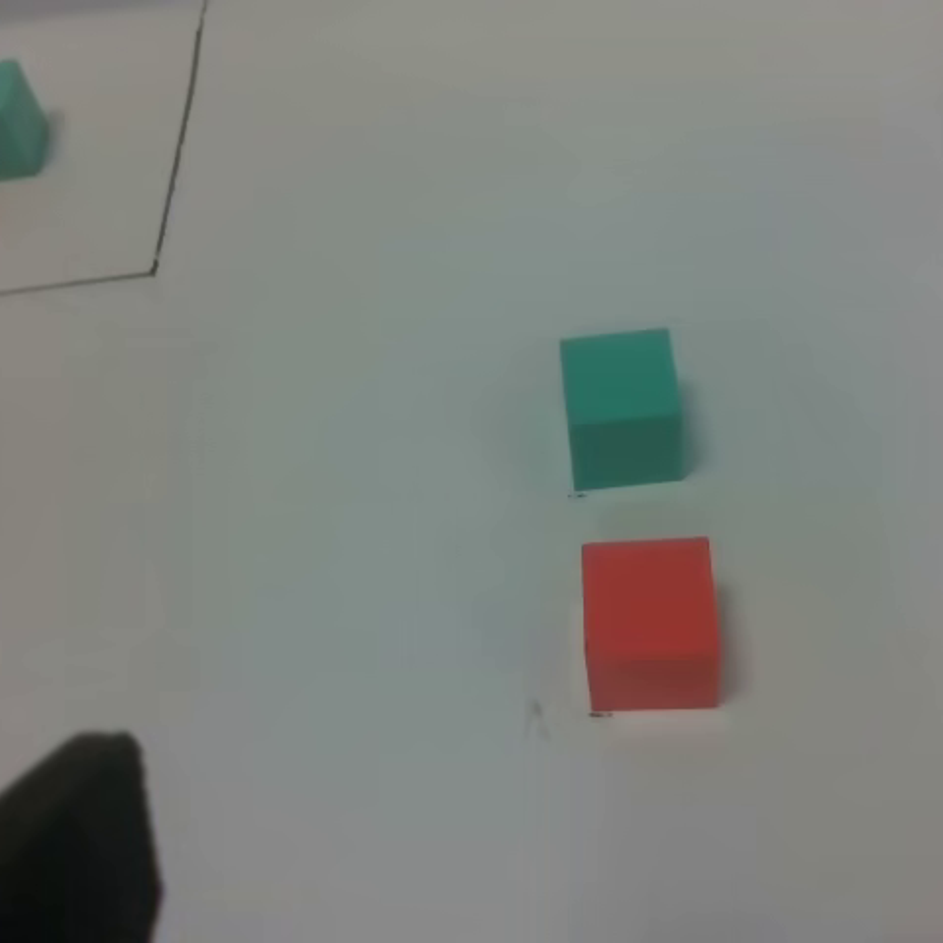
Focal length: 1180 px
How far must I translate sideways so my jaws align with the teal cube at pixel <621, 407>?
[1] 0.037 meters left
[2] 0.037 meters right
2
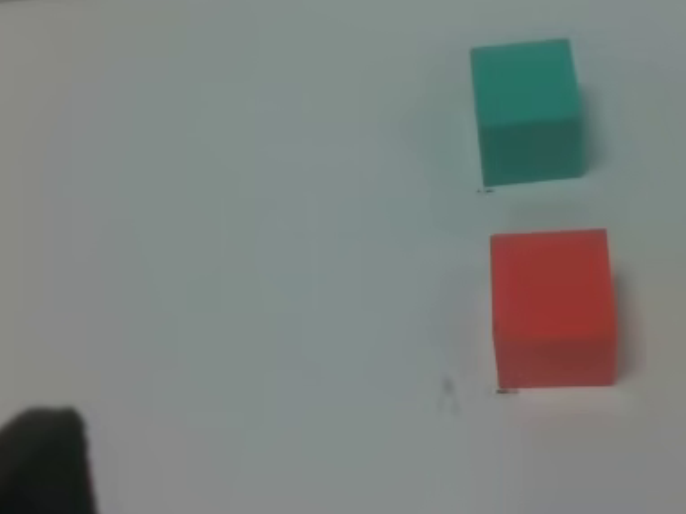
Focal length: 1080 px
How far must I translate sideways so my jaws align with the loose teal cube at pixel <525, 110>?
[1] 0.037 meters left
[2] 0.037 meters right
2
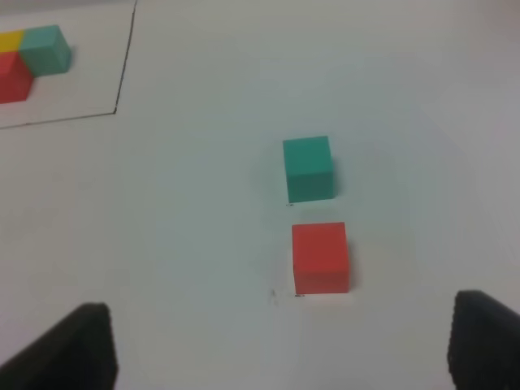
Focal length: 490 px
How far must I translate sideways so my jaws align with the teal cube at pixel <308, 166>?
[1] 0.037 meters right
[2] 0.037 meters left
1
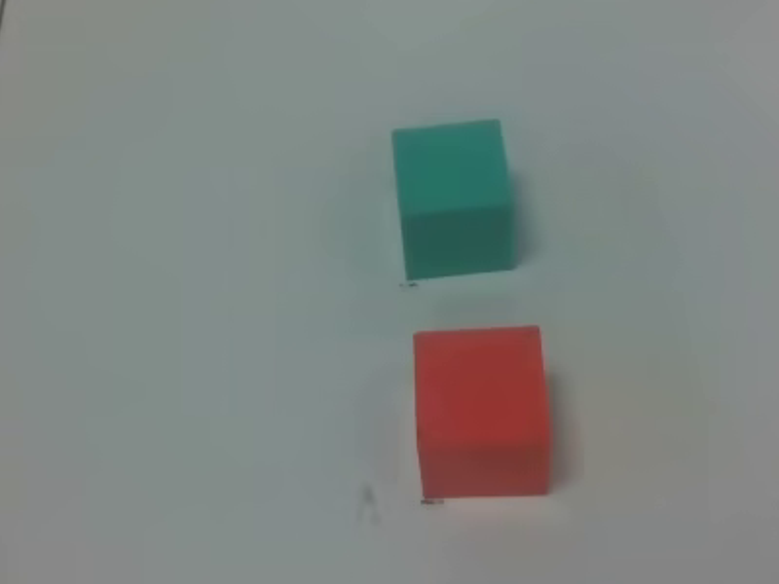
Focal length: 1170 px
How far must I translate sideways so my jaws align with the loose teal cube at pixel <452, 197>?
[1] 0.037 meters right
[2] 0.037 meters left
1
